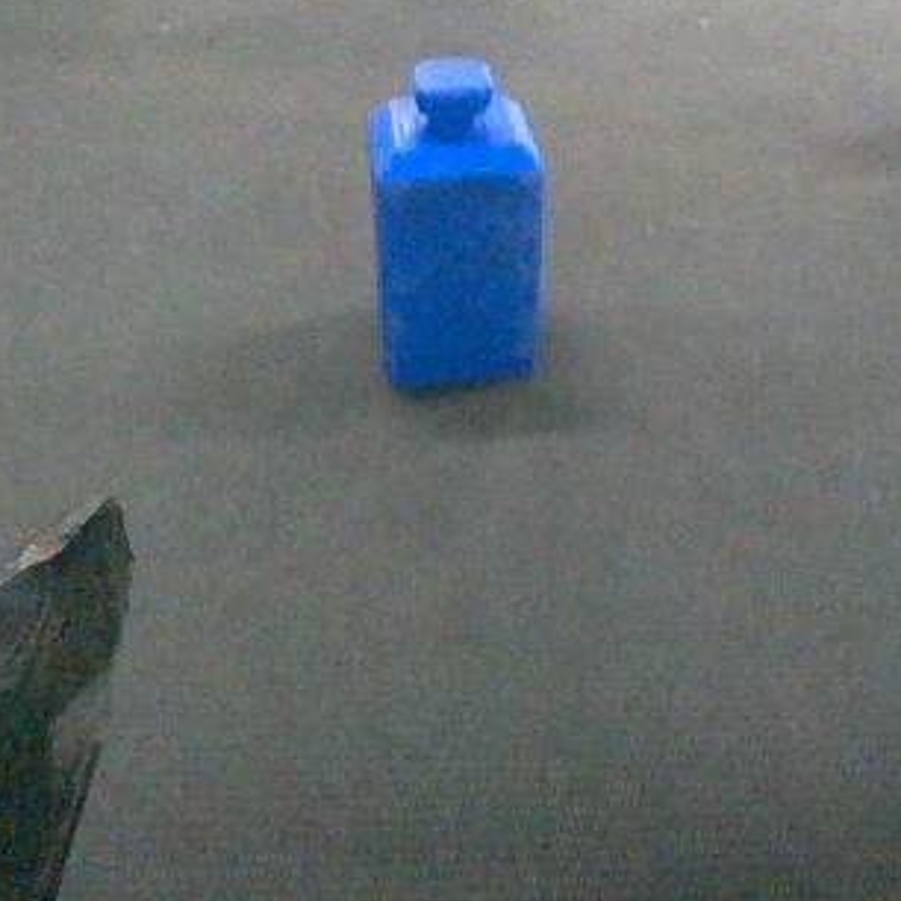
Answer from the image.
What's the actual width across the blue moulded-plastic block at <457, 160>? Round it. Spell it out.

five centimetres

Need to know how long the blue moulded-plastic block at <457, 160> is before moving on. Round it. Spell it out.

ten centimetres

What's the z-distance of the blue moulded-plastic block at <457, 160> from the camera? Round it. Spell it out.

thirty-three centimetres

